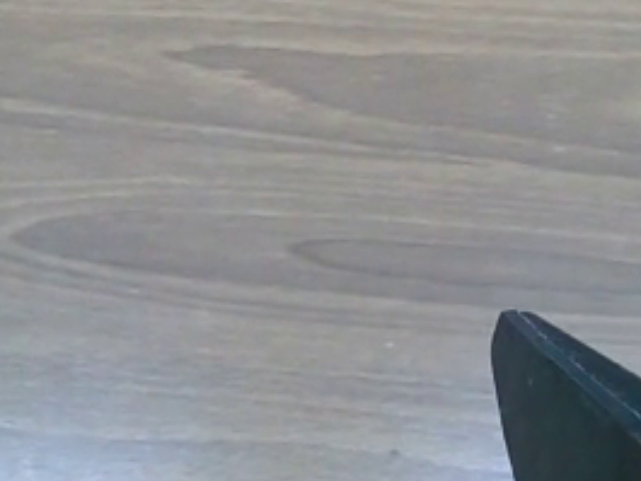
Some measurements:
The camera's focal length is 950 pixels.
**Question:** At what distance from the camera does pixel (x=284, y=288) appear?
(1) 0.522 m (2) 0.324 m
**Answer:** (2)

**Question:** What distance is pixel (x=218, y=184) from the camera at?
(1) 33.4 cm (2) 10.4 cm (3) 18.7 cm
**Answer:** (1)

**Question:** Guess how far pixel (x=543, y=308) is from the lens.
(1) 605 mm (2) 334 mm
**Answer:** (2)

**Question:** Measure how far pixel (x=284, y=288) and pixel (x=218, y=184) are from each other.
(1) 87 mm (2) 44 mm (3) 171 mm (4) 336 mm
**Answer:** (2)

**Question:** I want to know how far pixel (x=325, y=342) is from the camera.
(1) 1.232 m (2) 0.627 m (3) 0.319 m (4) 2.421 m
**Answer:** (3)

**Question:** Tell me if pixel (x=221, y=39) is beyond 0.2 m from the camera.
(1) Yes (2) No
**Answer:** (1)

